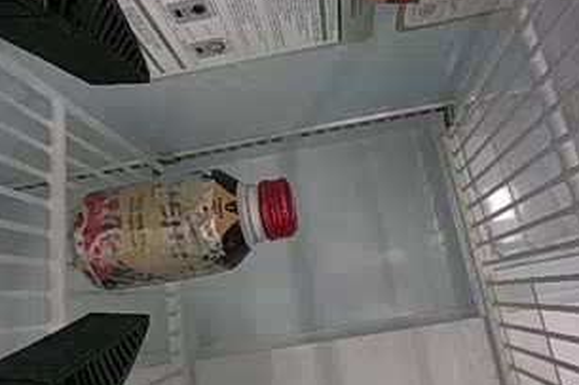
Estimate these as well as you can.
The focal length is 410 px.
For a two-finger grasp, how wide is the red cap, in inches?
=> 0.8 in
Give the true size of the red cap along its longest axis. (Unit: inches)
=> 1.3 in
open gripper how much for the bottle at pixel (x=162, y=232), in inches?
=> 2.3 in
How long is the bottle at pixel (x=162, y=232), in inches?
=> 5.1 in
I'd like the distance from the camera to the bottle at pixel (x=162, y=232). (Unit: inches)
=> 9.2 in
